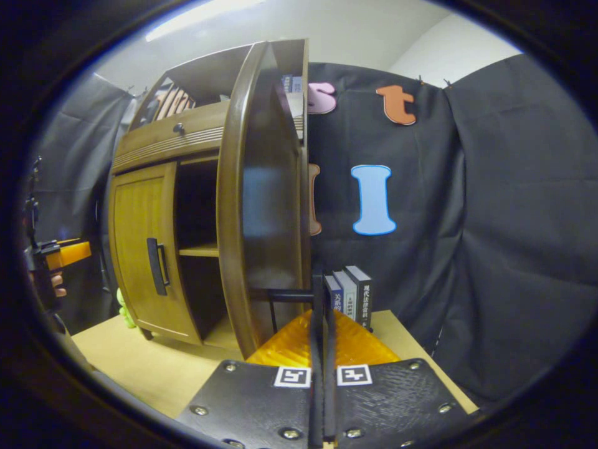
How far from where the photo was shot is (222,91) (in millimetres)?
667

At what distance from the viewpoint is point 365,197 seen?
2.331ft

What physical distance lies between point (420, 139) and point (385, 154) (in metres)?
0.209

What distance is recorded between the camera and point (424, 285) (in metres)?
0.690

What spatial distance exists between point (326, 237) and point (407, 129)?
650 millimetres

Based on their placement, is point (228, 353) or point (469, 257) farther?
point (469, 257)

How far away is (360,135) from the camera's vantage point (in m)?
0.723

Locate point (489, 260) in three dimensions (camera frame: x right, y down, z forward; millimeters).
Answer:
(729, 157, 494)

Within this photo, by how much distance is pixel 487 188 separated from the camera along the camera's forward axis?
1.701ft

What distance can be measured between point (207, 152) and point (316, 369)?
0.420m

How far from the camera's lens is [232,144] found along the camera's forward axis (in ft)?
0.364

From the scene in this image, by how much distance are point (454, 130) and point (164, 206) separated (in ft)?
3.828

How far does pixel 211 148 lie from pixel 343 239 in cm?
56.3

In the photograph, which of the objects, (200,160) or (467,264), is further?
(467,264)

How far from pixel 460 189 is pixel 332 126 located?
63.7 cm

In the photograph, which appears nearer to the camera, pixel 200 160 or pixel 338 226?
pixel 200 160

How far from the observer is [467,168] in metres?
0.617

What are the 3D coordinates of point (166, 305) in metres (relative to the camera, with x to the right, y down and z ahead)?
(-0.335, 0.218, 0.377)

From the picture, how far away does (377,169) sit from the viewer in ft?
2.308

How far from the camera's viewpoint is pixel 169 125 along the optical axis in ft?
1.133

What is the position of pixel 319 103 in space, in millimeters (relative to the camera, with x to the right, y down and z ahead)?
(72, -614, 737)
